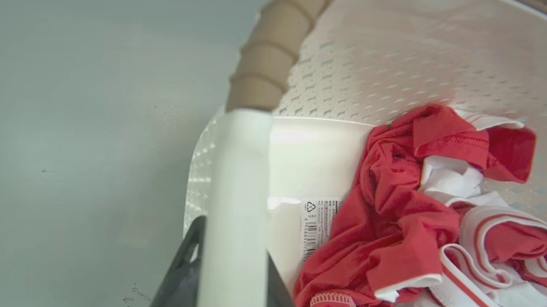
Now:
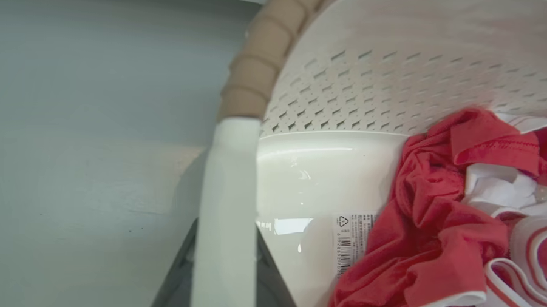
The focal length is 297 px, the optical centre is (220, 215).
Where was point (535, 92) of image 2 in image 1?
[491, 92]
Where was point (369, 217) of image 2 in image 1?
[334, 203]
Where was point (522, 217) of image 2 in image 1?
[471, 206]
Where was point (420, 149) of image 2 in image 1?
[384, 140]
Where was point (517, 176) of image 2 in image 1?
[467, 168]
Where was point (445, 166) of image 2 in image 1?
[405, 157]
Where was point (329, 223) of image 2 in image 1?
[297, 208]
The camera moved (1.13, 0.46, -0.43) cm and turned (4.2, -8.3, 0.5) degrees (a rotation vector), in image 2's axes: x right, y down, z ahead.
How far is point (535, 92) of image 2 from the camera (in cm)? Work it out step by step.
Same point in image 1: (491, 92)
Lens distortion: too large to triangulate
Depth ≈ 16.4 cm
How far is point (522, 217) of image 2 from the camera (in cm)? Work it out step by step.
Same point in image 1: (471, 206)
Lens distortion: too large to triangulate
Depth ≈ 17.4 cm
